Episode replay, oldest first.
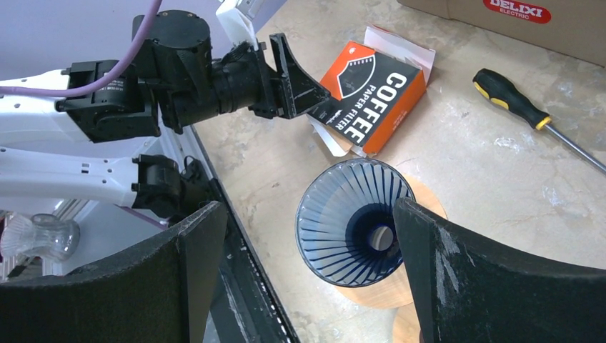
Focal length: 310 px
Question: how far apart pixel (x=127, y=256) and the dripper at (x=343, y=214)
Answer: roughly 210 mm

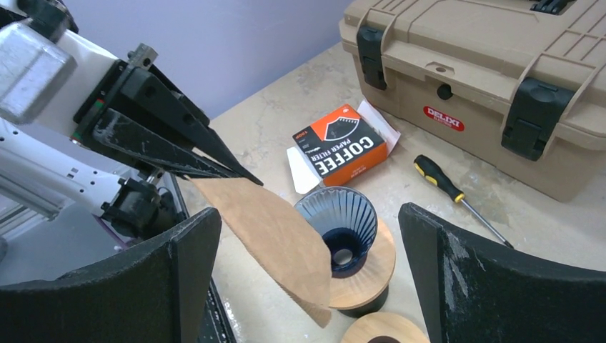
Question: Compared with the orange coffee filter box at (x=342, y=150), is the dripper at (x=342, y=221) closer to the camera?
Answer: yes

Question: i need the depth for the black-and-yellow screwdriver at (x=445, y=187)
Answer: roughly 501 mm

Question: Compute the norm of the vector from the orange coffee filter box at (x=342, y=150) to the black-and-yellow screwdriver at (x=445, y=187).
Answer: roughly 185 mm

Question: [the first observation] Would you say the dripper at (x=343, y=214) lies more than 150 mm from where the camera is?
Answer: yes

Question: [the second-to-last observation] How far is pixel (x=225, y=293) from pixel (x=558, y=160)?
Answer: roughly 492 mm

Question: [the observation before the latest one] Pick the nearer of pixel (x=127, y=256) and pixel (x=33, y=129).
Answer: pixel (x=127, y=256)

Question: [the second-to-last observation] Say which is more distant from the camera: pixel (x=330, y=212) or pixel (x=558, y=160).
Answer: pixel (x=558, y=160)

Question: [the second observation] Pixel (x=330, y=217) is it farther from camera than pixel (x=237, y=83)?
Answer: no

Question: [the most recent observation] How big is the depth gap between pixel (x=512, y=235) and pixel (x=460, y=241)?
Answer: roughly 359 mm

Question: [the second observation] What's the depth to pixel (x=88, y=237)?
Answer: roughly 665 mm

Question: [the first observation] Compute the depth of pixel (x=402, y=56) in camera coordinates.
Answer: roughly 439 mm

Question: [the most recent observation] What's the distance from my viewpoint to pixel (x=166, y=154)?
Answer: roughly 220 mm

